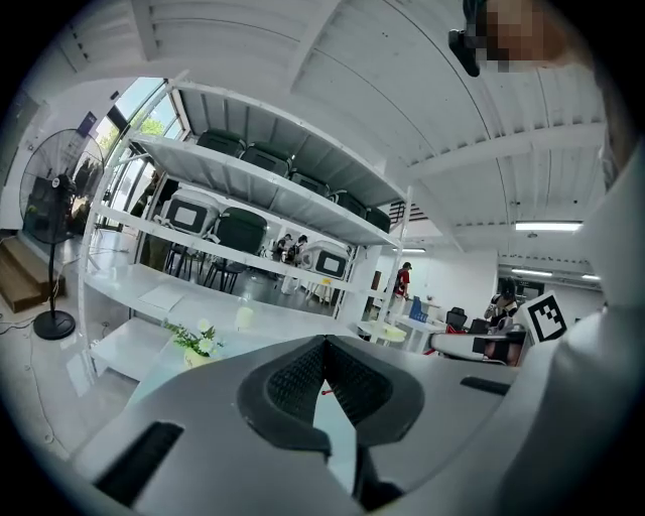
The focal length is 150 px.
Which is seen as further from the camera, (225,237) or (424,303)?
(424,303)

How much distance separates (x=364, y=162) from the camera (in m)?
0.946

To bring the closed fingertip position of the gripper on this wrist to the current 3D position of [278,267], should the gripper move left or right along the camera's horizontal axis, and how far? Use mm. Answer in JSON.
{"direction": "left", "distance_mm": 228}

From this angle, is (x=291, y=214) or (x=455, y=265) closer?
(x=291, y=214)

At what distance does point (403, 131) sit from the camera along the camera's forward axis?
1410mm

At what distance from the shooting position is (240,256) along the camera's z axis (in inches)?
25.84

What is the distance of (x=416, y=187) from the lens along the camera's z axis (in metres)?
2.103

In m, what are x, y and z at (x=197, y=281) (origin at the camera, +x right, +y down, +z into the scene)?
(-2.048, 0.377, 2.056)

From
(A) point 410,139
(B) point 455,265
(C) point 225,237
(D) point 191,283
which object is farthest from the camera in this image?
(B) point 455,265

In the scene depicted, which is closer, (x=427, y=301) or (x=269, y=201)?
(x=269, y=201)

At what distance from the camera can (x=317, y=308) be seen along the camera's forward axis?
3.406 meters

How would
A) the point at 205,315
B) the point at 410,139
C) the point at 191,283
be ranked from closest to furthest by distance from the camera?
the point at 205,315 < the point at 191,283 < the point at 410,139

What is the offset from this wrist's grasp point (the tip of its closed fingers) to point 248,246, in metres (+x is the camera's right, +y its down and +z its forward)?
(-0.447, -0.126, 0.735)

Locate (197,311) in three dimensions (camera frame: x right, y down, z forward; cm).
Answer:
(-67.0, 28.5, 65.2)

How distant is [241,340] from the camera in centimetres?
60.4

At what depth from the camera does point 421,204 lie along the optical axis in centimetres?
224.4

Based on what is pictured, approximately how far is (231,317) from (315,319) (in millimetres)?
757

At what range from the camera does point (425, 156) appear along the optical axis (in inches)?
63.88

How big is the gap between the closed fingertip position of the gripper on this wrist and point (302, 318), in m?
1.236

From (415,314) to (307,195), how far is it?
86.46 inches

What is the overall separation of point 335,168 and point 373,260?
100.3 centimetres

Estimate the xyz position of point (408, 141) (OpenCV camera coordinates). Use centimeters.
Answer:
(110.9, -151.5, 152.3)

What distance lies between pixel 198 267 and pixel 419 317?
4.013 metres

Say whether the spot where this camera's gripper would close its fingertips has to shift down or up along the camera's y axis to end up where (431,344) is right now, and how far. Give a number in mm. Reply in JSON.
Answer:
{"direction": "down", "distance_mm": 64}

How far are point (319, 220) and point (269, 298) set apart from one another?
2359 mm

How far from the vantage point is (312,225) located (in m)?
1.405

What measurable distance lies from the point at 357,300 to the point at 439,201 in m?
2.508
